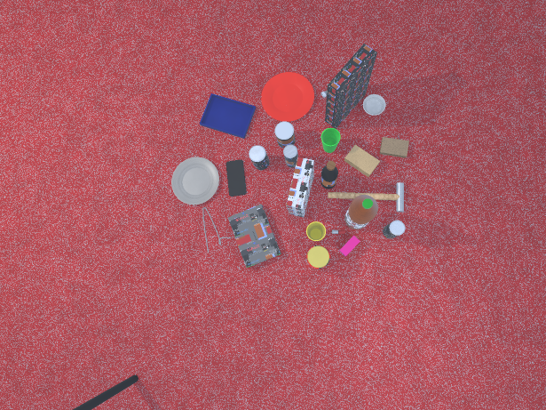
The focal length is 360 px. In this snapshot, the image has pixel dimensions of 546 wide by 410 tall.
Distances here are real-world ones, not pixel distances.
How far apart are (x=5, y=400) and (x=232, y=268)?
3.397 ft

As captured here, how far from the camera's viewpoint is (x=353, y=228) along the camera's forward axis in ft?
4.516

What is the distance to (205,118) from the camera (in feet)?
5.110

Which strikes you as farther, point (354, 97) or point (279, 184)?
point (279, 184)

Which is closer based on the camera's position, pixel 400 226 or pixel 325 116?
pixel 400 226

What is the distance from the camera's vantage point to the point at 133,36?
5.500 ft

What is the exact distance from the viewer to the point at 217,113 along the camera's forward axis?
1.556 metres

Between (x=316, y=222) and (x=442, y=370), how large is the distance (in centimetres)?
68.0

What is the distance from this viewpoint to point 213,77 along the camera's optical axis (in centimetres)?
159.2

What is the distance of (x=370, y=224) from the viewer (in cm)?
140.3

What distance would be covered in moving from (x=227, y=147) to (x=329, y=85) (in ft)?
1.694

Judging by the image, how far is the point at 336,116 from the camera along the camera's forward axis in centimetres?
136.8

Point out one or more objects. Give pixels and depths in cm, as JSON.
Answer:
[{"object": "box", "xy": [349, 85], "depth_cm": 121.2}, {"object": "bowl", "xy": [374, 104], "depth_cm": 148.6}, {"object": "plate", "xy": [195, 180], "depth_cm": 151.0}, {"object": "can", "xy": [393, 229], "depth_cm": 126.0}]

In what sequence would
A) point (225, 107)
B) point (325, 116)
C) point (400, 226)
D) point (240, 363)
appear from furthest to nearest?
point (225, 107)
point (325, 116)
point (240, 363)
point (400, 226)

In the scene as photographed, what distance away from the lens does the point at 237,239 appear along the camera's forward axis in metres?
1.417

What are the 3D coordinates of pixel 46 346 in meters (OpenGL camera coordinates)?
(-0.906, -0.565, -1.456)

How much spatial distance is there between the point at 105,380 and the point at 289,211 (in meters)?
0.967

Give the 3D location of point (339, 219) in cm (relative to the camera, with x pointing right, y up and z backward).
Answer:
(25.9, -5.5, -142.0)
